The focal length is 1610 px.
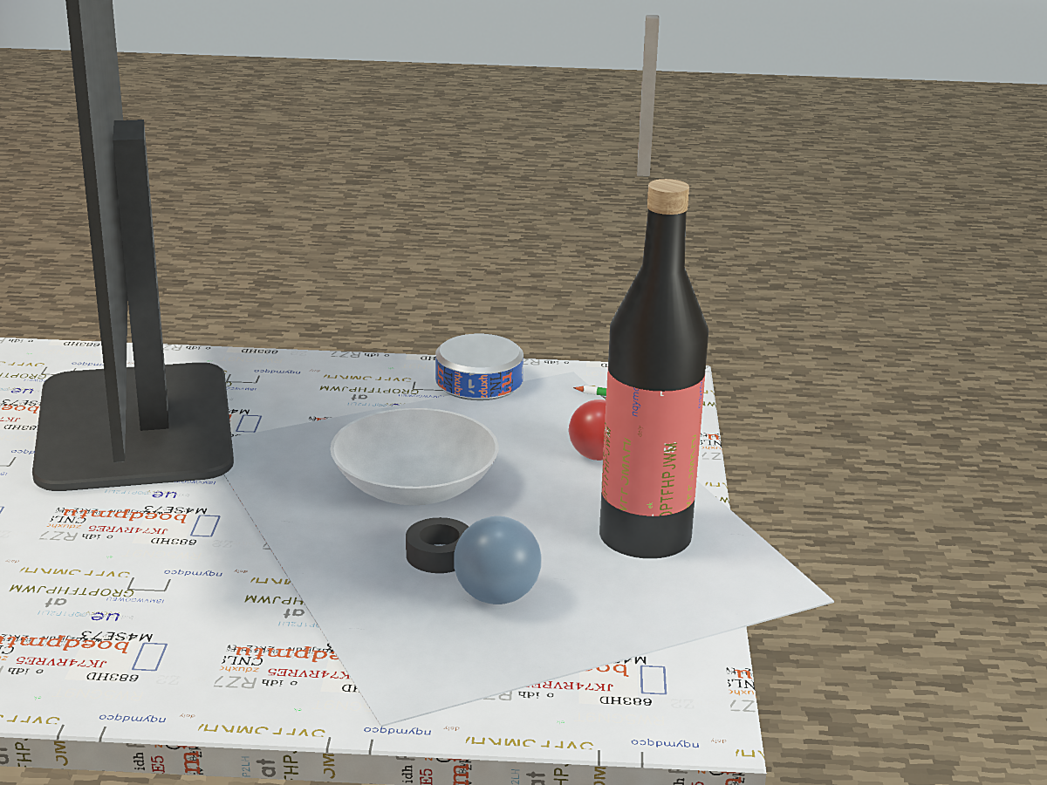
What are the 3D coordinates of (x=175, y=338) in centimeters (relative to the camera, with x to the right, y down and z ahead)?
(-78.9, -12.2, 365.3)

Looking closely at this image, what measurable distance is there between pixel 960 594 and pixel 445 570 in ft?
5.73

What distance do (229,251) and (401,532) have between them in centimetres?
293.2

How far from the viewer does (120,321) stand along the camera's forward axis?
1.26m

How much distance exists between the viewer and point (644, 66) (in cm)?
458.6

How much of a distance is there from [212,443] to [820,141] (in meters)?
3.94

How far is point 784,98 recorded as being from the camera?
550.1cm

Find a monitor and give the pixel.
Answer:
[124, 270]

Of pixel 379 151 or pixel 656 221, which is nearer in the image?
pixel 656 221

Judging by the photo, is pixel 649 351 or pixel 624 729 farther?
pixel 649 351

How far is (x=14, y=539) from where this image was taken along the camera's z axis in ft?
4.25

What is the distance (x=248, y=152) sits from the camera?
15.930ft

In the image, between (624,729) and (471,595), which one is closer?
(624,729)

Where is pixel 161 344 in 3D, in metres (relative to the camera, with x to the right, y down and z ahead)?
(-0.319, -0.043, 1.419)

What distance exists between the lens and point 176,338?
3.65 metres

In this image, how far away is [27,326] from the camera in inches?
145.40

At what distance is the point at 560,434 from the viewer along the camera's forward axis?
1475 millimetres

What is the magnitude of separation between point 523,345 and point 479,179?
1.15m
